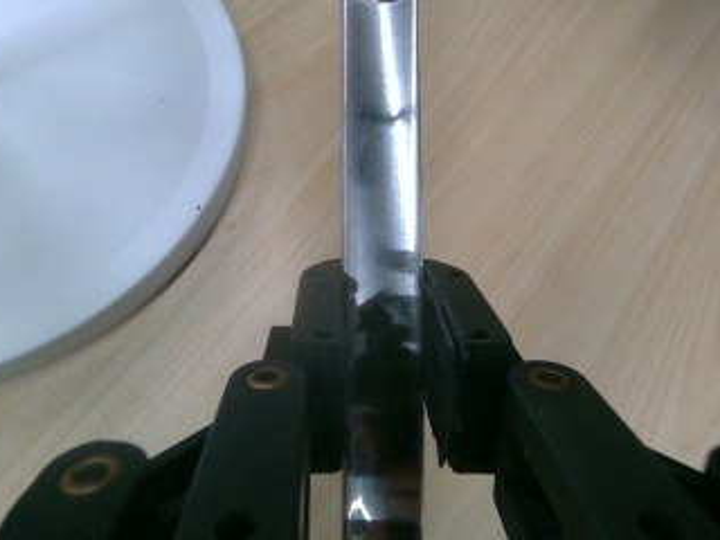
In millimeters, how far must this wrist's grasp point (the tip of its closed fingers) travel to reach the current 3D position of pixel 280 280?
58

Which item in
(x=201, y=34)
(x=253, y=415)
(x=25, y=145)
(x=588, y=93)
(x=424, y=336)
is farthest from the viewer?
(x=588, y=93)

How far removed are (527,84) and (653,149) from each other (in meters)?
0.06

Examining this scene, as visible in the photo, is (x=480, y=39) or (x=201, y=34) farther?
(x=480, y=39)

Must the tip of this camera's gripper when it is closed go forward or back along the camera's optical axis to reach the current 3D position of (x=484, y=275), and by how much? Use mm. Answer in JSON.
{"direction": "forward", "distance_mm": 63}

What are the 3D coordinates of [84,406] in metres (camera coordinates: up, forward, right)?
(-0.040, 0.138, -0.080)

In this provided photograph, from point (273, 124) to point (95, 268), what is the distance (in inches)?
3.30

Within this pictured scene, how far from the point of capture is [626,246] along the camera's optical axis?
7.57 inches

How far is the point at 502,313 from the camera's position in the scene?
17.2 cm

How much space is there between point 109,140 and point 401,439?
0.14 metres

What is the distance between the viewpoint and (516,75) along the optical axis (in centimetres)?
21.7

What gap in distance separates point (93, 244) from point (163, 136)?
4.4 cm

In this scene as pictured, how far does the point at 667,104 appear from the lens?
8.91 inches

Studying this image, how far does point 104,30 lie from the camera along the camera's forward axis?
0.18m

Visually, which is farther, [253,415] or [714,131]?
[714,131]

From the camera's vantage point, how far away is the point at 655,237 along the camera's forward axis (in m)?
0.20

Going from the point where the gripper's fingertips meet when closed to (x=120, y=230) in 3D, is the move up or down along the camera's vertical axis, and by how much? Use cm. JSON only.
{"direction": "up", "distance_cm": 2.0}

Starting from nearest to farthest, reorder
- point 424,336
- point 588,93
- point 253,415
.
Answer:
point 253,415 < point 424,336 < point 588,93

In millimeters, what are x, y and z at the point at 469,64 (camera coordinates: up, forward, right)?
(90, 215, 47)

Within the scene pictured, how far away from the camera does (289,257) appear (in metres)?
0.17

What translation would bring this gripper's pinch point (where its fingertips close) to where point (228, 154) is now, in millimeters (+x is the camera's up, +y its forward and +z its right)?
(47, 50, -49)

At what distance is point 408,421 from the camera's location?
85 mm

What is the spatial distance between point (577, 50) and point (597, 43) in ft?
0.04

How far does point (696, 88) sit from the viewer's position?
23.4 centimetres

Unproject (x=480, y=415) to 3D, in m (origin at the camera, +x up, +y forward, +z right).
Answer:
(-0.022, 0.073, 0.018)

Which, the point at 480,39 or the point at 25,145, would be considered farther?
the point at 480,39
